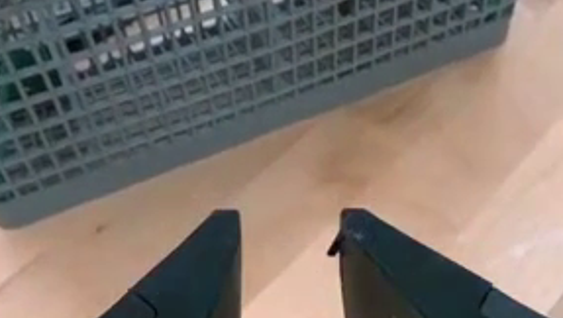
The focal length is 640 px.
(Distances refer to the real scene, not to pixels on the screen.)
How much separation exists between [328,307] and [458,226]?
2.83 inches

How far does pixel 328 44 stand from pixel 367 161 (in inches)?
2.46

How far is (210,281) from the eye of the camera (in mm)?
77

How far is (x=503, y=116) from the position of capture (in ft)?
1.116

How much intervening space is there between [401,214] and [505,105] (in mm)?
94

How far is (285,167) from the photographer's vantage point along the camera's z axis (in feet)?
1.071

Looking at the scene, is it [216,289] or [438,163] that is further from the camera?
[438,163]

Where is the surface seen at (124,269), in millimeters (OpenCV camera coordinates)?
(-73, 51, 290)

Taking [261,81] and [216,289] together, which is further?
[261,81]

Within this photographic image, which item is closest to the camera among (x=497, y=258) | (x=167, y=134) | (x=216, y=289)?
(x=216, y=289)

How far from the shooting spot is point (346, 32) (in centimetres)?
32.8

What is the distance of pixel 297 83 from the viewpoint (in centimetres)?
33.1

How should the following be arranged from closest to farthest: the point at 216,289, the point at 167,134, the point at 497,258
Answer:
the point at 216,289, the point at 497,258, the point at 167,134

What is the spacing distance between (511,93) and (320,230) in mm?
137

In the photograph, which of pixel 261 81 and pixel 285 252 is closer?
pixel 285 252

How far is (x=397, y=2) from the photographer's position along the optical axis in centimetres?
32.4

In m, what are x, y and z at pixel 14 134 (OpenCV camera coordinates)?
(-0.120, -0.011, 0.276)

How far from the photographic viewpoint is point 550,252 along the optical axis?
0.934ft

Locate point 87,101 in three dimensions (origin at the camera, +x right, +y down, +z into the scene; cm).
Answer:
(-9.0, -2.7, 28.5)

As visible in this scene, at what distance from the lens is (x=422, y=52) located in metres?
0.356

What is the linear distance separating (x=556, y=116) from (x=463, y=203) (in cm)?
7.8

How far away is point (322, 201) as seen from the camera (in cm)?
31.0

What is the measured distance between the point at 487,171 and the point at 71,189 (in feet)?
0.671
